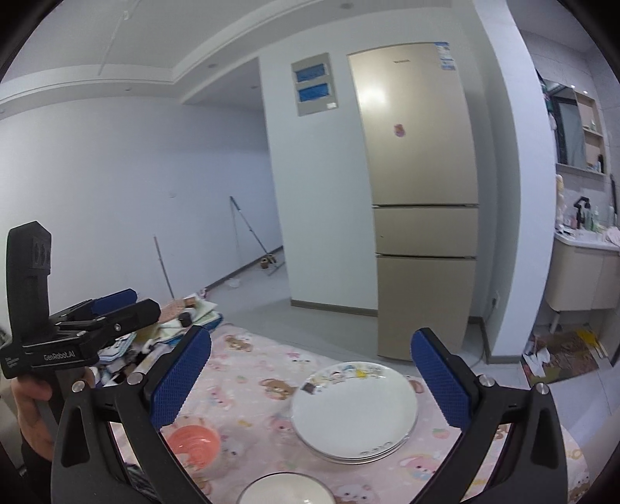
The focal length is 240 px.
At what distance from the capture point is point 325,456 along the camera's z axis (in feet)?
0.794

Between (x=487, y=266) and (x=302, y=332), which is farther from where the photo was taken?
(x=302, y=332)

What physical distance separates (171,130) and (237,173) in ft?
3.704

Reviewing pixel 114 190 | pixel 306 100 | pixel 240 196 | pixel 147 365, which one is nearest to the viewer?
pixel 147 365

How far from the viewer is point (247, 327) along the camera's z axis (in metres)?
1.940

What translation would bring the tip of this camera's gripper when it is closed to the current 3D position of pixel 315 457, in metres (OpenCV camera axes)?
(0.008, 0.266, 0.139)

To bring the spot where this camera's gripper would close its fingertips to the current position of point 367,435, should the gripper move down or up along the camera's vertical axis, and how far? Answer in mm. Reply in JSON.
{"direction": "down", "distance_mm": 240}

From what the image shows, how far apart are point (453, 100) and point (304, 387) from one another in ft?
3.878

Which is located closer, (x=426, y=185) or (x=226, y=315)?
(x=426, y=185)

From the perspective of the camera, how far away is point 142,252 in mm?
2010

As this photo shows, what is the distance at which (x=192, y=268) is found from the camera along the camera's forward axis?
8.407 ft

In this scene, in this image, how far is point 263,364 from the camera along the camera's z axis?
500mm

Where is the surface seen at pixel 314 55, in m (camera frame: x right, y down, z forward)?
(0.043, -1.566, 1.332)

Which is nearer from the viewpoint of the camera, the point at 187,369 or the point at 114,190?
the point at 187,369

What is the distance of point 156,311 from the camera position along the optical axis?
0.146 metres

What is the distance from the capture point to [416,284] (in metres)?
1.108

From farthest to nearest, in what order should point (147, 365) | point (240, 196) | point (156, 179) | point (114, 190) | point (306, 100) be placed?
1. point (240, 196)
2. point (156, 179)
3. point (114, 190)
4. point (306, 100)
5. point (147, 365)

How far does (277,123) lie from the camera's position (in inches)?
66.84

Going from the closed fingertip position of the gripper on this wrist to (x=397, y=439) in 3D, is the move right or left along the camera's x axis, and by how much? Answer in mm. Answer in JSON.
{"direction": "right", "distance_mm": 123}

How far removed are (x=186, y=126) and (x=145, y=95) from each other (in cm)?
69.3

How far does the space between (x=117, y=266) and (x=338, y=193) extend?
215.7 centimetres

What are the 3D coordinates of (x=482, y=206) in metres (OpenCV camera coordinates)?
(1.140, -0.345, 1.234)

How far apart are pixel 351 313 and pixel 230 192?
2195mm

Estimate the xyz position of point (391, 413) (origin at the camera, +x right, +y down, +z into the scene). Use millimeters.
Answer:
(137, 254, 315)

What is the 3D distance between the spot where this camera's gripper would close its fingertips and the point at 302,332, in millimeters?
1765

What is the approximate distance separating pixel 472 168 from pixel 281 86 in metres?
1.560

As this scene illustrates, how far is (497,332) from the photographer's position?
40.78 inches
